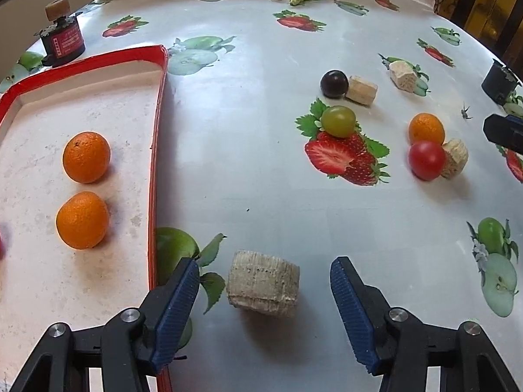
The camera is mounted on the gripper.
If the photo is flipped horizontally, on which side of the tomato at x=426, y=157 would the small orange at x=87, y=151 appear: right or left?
right
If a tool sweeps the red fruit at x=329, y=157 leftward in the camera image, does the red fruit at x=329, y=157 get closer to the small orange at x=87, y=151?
yes
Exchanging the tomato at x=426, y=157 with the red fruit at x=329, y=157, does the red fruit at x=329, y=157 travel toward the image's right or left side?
right
